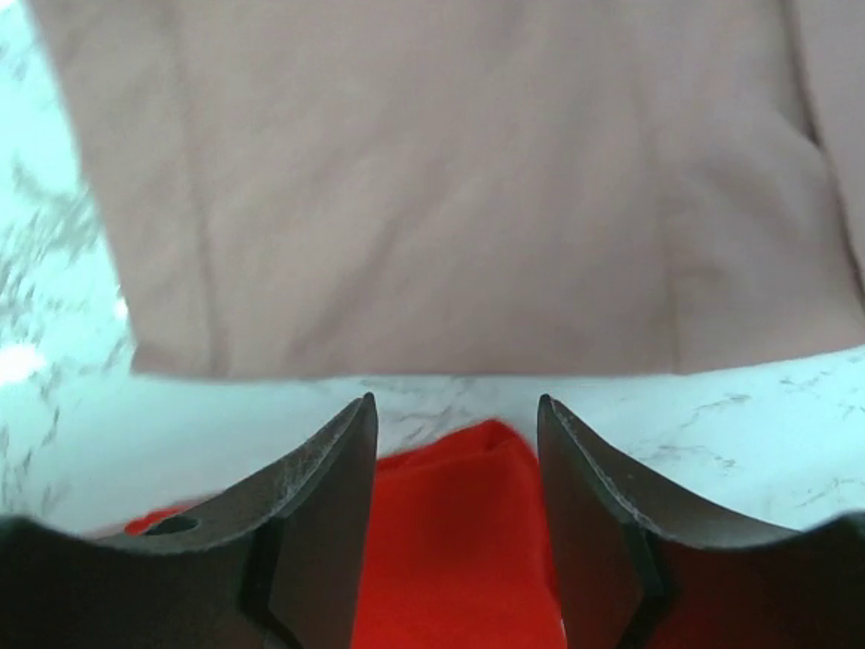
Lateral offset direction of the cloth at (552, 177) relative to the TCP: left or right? Right, as far as I can tell.
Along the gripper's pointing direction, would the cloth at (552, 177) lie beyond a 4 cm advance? Yes
